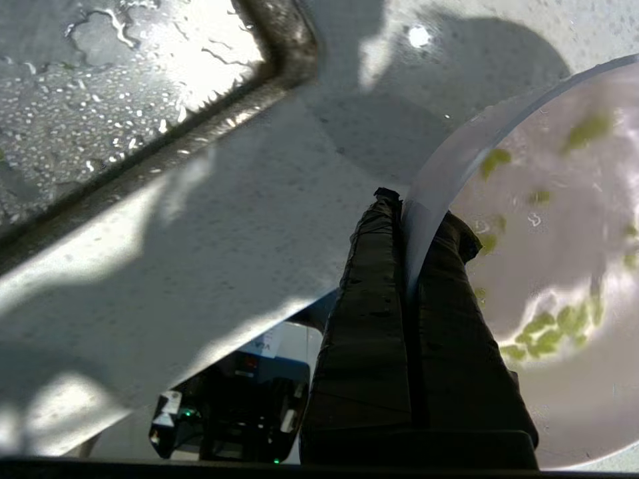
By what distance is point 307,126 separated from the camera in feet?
0.702

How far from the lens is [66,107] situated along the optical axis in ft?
0.674

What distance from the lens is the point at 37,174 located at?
21.6 centimetres

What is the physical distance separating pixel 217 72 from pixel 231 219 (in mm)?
69

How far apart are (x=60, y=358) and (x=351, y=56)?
212 mm

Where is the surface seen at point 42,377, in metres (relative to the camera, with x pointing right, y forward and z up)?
(-0.144, 0.238, -0.072)

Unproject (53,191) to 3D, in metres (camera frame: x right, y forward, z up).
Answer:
(-0.126, 0.219, 0.023)

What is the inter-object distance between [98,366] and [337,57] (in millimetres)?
202

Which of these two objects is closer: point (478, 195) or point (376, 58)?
point (478, 195)

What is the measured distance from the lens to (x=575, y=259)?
0.165m

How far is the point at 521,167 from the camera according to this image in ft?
0.501

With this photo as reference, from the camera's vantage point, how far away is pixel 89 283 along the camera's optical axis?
0.224 m

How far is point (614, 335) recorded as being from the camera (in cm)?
16.6

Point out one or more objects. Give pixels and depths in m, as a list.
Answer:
- pale pink bowl (630,267): 0.162 m

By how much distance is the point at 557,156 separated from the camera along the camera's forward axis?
15.1 centimetres

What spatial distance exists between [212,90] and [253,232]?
7.1 centimetres

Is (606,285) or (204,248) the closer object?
(606,285)
